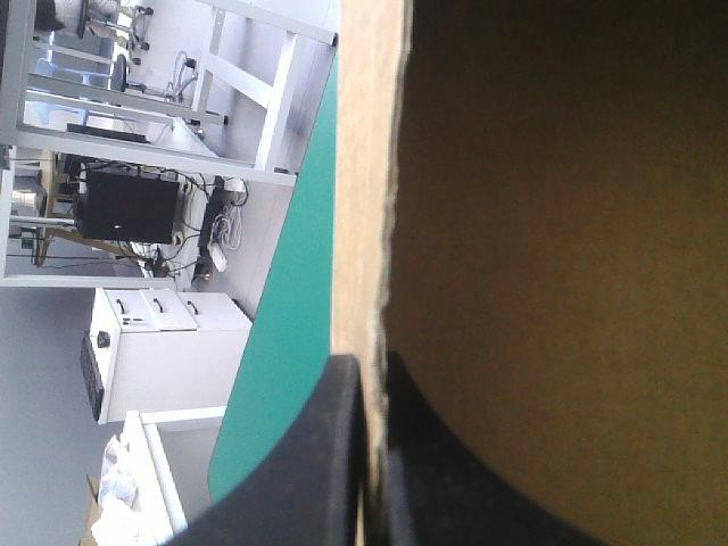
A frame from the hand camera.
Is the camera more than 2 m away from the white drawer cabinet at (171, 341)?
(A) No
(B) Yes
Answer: B
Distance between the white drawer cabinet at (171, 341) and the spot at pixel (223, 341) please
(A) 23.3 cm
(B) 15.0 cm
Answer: A
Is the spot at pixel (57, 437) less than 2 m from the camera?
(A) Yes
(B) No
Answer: B
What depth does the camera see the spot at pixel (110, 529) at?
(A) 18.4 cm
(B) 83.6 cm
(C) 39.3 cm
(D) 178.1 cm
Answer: D
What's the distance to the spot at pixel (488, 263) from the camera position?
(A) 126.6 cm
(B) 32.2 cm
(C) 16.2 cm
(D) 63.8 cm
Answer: C
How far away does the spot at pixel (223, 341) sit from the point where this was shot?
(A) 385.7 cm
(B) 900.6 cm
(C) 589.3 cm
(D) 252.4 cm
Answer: D
